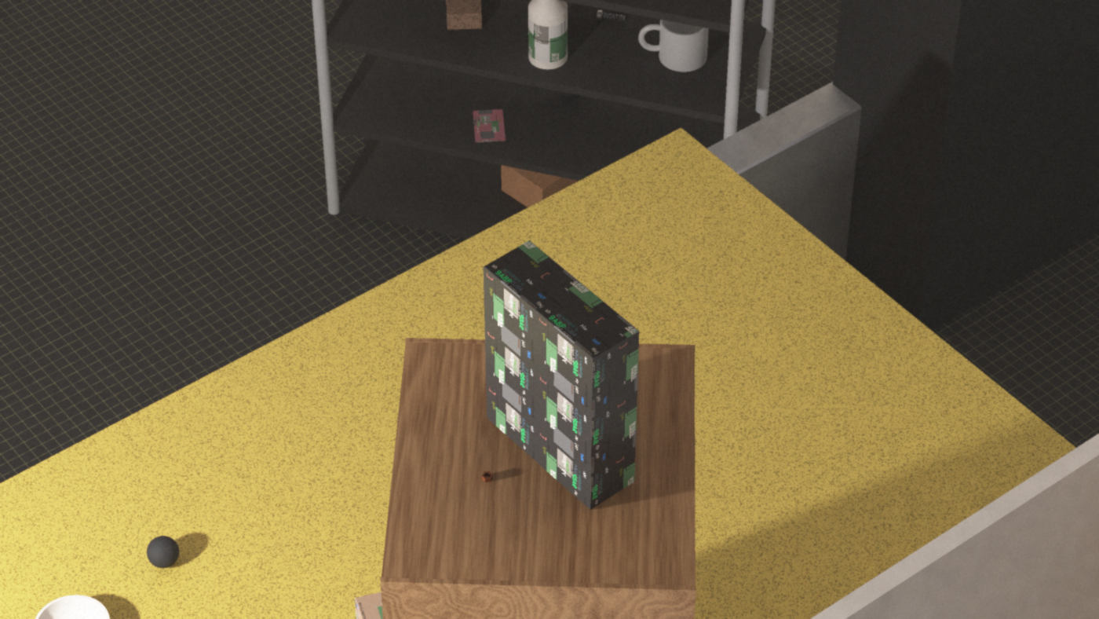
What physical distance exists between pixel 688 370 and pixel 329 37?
208.9cm

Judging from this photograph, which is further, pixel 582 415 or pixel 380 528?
pixel 380 528

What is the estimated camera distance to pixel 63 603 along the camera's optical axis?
10.607 ft

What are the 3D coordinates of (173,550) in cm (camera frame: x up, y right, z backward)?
(-29.2, -45.6, -328.3)

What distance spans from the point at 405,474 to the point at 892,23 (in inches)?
77.65

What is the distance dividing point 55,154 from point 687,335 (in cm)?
193.3

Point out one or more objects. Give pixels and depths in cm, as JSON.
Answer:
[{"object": "box", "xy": [560, 373], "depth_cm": 256.0}]

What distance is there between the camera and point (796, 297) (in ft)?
11.938

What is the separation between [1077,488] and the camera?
105.16 inches

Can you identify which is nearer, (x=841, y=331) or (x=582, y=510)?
(x=582, y=510)

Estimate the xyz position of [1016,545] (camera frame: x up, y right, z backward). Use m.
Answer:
(-0.232, 0.459, -2.657)

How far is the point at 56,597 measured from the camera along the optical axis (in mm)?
3271

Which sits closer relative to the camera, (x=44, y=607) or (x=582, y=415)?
(x=582, y=415)

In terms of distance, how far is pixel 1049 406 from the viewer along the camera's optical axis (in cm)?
465.9

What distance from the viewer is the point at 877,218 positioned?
4.699 meters

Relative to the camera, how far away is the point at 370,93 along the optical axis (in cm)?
492.4

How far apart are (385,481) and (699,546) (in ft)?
1.335

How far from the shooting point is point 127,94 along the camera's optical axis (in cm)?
525.2
